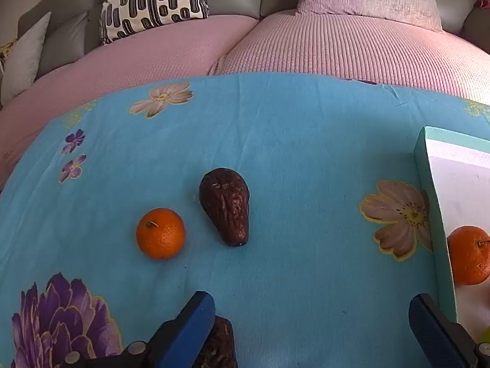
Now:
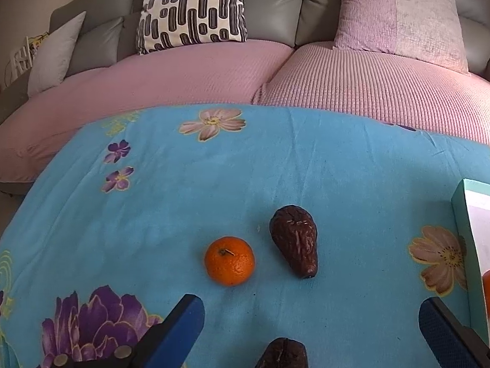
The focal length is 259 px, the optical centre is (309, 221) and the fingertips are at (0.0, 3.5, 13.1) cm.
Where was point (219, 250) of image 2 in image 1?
[146, 223]
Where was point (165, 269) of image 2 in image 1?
[107, 250]
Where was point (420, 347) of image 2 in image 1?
[371, 323]
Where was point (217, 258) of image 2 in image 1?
[144, 231]
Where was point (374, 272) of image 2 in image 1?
[316, 235]
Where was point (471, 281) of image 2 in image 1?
[436, 241]
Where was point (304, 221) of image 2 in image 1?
[231, 184]
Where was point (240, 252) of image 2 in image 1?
[165, 223]
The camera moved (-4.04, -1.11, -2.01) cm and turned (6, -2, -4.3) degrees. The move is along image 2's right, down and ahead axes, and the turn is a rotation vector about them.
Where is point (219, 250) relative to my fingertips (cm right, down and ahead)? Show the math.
In image 1: (146, 223)
Lens distortion: too large to triangulate
Depth by eye ≈ 17.0 cm
Right of the camera ≈ -6.2 cm
Down from the camera ≈ 2.1 cm
Offset = (right, down, depth) − fingertips = (-6.2, 2.1, 17.0) − (0.0, 3.5, 13.1) = (-6.2, -1.4, 3.9) cm
Between the fingers? no
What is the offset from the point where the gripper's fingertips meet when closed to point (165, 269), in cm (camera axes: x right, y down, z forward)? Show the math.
In image 1: (107, 250)
Lens distortion: too large to triangulate
Depth by eye ≈ 17.8 cm
Right of the camera ≈ -11.3 cm
Down from the camera ≈ 3.8 cm
Offset = (right, down, depth) − fingertips = (-11.3, 3.8, 17.8) − (0.0, 3.5, 13.1) = (-11.3, 0.3, 4.7) cm
Between the fingers? no
